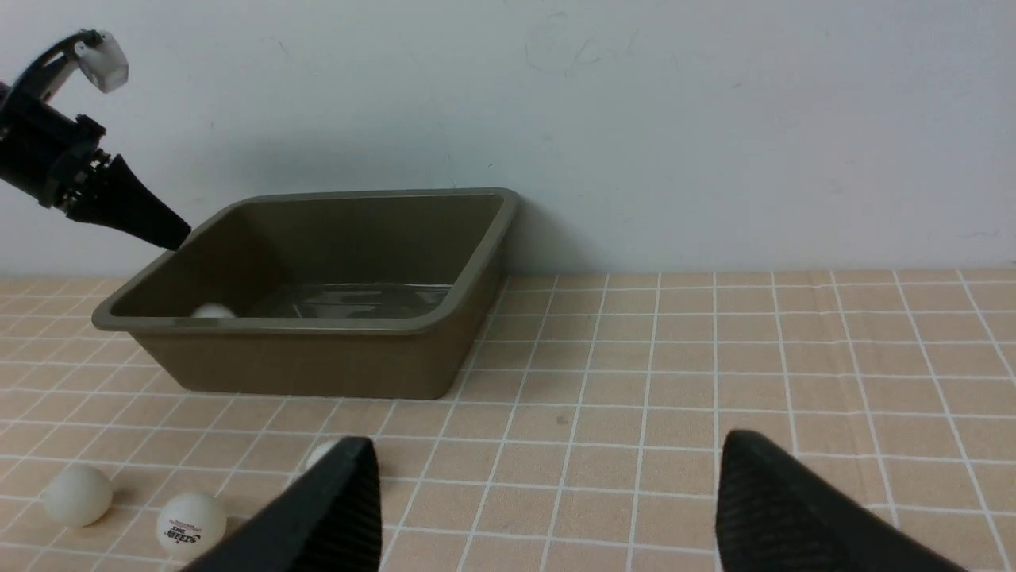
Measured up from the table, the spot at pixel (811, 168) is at 3.7 inches.
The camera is 13.6 inches above the table.
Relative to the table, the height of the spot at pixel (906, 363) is 0.0 inches.
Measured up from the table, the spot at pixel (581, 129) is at 5.6 inches.
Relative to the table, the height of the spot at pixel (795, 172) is 3.6 inches.
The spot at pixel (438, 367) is 1.3 inches above the table.
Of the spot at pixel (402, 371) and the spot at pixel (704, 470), the spot at pixel (704, 470) is lower.
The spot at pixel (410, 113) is 6.5 inches above the table.
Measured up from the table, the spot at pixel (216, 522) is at 0.8 inches.
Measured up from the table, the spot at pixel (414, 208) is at 3.2 inches.
